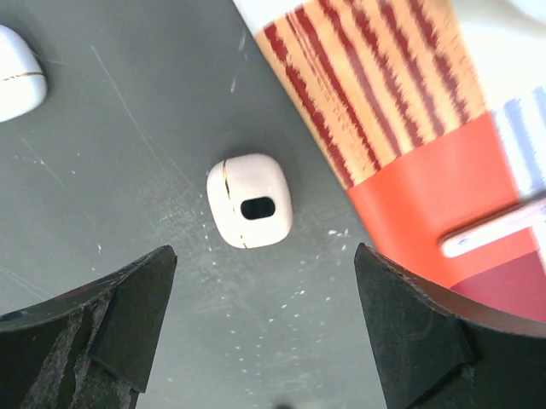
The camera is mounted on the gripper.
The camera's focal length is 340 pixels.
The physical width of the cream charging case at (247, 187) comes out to 4.4 cm.
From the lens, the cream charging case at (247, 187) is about 18.0 cm away.
